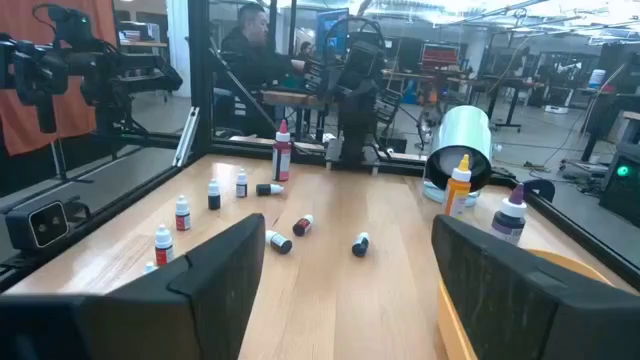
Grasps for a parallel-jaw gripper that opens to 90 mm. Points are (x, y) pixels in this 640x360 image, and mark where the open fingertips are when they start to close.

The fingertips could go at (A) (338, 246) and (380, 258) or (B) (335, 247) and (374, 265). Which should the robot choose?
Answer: A

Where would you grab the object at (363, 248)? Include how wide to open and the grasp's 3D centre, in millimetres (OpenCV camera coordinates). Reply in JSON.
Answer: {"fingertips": [[348, 244], [375, 252]], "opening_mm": 38, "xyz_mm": [58, 94, 439]}

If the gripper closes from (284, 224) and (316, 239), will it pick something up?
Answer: Yes

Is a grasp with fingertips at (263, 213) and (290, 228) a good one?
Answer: No

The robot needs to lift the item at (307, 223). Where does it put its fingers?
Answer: [[289, 222], [319, 237]]

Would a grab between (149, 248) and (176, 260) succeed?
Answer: Yes

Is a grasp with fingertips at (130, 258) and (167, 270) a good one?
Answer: No

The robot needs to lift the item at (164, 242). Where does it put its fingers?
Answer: [[145, 256], [183, 250]]

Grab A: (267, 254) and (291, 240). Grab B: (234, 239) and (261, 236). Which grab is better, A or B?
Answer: A

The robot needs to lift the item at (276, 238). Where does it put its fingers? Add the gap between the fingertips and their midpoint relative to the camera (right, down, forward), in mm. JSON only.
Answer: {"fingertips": [[265, 234], [296, 258]], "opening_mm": 68, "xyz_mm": [-51, 89, 427]}

